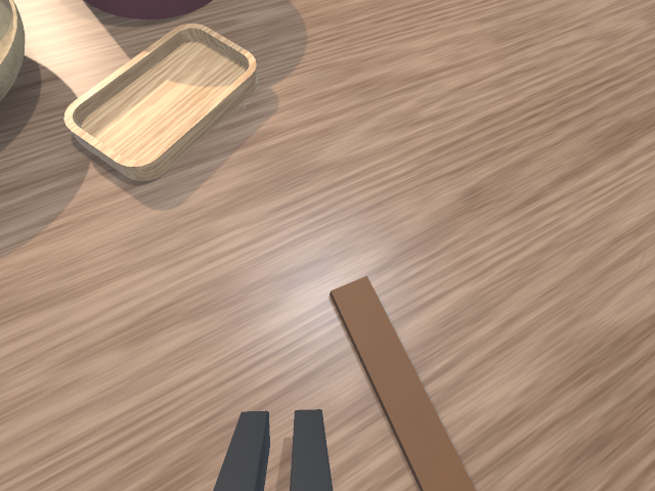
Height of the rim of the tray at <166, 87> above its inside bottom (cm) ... 0.8
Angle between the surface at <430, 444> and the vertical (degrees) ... 90
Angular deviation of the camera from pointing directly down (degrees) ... 24
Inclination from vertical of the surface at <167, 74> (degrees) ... 90
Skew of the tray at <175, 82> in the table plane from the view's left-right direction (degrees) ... 56
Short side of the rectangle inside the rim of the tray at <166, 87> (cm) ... 4.7
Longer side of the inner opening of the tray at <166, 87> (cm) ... 8.8
